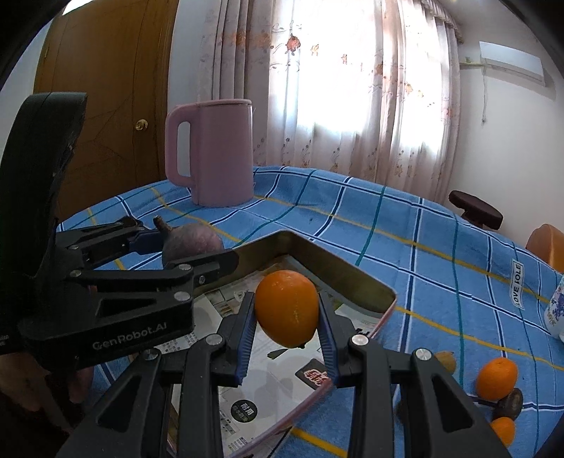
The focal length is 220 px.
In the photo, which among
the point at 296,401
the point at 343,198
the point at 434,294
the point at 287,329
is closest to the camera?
the point at 287,329

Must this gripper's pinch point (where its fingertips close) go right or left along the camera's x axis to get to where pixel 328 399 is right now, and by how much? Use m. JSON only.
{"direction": "right", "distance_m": 0.031}

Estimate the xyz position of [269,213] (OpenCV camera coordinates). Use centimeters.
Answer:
(-2.6, -5.2, 38.9)

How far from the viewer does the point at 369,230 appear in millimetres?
342

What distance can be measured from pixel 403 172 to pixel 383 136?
1.367 ft

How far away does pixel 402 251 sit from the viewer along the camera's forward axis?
0.299 meters

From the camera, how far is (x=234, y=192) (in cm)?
41.2

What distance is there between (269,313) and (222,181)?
348mm

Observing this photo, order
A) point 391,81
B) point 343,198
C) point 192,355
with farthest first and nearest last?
1. point 391,81
2. point 343,198
3. point 192,355

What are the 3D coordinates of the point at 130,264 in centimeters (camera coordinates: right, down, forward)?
(-20.5, 3.0, 23.5)

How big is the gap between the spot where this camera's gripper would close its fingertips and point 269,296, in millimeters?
29

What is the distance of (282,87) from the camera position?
86.6cm

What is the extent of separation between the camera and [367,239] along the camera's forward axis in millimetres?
326

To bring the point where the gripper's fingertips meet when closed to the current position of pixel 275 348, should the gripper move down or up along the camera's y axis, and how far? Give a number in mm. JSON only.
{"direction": "down", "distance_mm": 52}

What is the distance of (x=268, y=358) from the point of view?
0.516ft

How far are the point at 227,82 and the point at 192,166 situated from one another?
652 millimetres

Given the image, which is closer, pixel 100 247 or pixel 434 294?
pixel 100 247

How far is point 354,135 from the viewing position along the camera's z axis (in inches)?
47.09

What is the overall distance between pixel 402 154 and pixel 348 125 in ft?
1.926

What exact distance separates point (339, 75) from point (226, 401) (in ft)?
4.487

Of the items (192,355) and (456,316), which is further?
(456,316)

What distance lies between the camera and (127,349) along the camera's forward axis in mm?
58

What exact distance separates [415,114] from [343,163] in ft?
2.868

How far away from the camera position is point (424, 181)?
5.427 ft

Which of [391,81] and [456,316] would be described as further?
[391,81]

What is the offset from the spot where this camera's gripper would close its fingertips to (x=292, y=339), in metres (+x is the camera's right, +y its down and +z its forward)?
(0.002, 0.009, -0.034)

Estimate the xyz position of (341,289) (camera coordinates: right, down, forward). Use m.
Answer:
(0.059, 0.050, 0.218)
